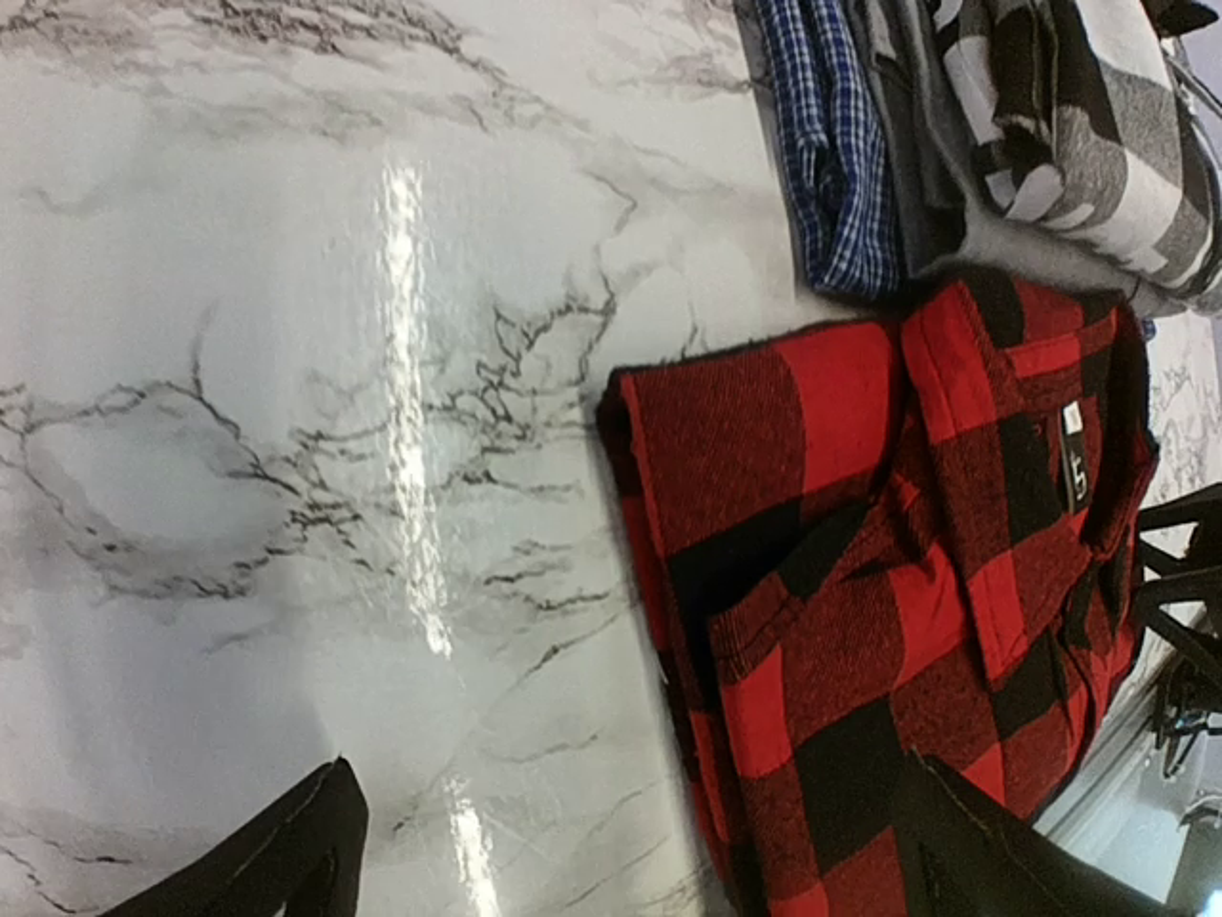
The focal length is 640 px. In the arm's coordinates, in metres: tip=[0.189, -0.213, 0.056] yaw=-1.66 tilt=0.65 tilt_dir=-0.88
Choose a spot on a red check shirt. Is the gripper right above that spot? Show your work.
Red check shirt: at (875, 583)
Going straight down, the gripper lands at: (525, 712)
Offset right in the picture ≈ 0.082 m
Offset up in the picture ≈ 0.024 m
Picture right, in the arm's axes = (cos(yaw), sin(yaw)) = (cos(-1.66), sin(-1.66)) = (-0.089, -0.996)
Picture up, in the arm's axes = (-sin(yaw), cos(yaw)) = (0.996, -0.089)
Move = offset right · picture right + offset up · picture up = 0.082 · (-0.089, -0.996) + 0.024 · (0.996, -0.089) = (0.017, -0.084) m
Target = tip + move = (0.189, -0.213) + (0.017, -0.084) = (0.206, -0.297) m
Distance to move = √(0.017² + (-0.084)²) = 0.086 m
Lined up (within 0.02 m)? 0.086 ≥ 0.02, so no
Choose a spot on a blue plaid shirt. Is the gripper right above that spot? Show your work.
Blue plaid shirt: at (833, 144)
Going straight down, the gripper lands at: (525, 712)
Offset right in the picture ≈ 0.088 m
Offset up in the picture ≈ 0.146 m
Picture right, in the arm's axes = (cos(yaw), sin(yaw)) = (cos(-1.66), sin(-1.66)) = (-0.089, -0.996)
Picture up, in the arm's axes = (-sin(yaw), cos(yaw)) = (0.996, -0.089)
Move = offset right · picture right + offset up · picture up = 0.088 · (-0.089, -0.996) + 0.146 · (0.996, -0.089) = (0.138, -0.101) m
Target = tip + move = (0.189, -0.213) + (0.138, -0.101) = (0.327, -0.314) m
Distance to move = √(0.138² + (-0.101)²) = 0.171 m
Lined up (within 0.02 m)? 0.171 ≥ 0.02, so no
